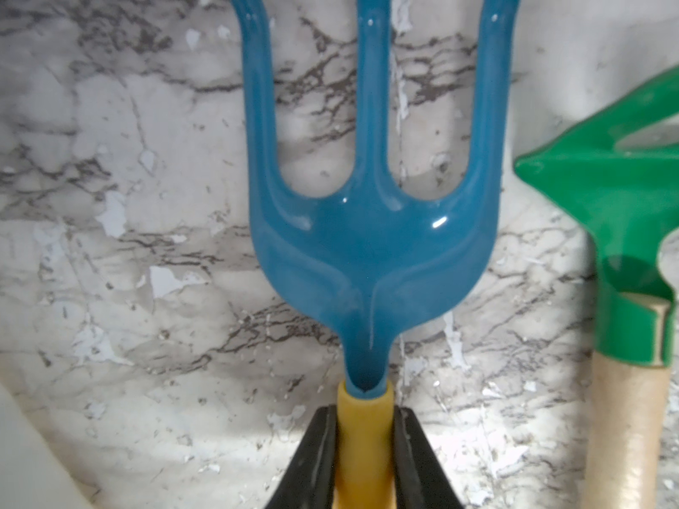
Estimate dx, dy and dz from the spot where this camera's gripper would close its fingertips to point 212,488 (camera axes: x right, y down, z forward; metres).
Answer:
(-0.054, 0.029, 0.014)

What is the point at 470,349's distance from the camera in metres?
0.095

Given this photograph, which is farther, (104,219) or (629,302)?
(104,219)

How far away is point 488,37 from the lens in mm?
72

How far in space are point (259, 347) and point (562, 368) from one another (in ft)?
0.346

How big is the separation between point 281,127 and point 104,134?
0.050m

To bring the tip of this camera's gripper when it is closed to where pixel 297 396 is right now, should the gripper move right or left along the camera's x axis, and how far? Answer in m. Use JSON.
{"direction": "left", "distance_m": 0.022}

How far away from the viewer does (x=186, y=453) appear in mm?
106

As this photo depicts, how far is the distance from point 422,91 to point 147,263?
9.5 centimetres

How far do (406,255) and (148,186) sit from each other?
7.8 centimetres

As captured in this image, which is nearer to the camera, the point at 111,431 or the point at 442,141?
the point at 442,141

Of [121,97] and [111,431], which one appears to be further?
[111,431]

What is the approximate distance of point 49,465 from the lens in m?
0.108

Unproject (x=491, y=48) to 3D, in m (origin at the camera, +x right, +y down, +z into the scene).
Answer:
(0.040, -0.051, 0.073)

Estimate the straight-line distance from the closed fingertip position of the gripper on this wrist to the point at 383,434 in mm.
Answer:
16

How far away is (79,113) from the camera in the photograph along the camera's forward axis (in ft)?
0.281

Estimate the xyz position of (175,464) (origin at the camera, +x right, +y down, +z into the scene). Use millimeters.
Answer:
(-59, 71, 107)

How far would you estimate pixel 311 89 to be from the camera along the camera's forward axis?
0.081 m

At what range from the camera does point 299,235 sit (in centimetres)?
8.3

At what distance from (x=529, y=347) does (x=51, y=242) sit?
15.6 centimetres

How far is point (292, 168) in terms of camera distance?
85mm

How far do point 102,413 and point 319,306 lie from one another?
3.38 inches

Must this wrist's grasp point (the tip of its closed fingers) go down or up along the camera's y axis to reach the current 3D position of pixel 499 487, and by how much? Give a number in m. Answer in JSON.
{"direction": "down", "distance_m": 0.032}

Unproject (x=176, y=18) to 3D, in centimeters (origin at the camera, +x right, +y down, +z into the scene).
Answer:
(-4.3, -5.8, 8.0)

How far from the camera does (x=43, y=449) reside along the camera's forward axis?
0.107 metres
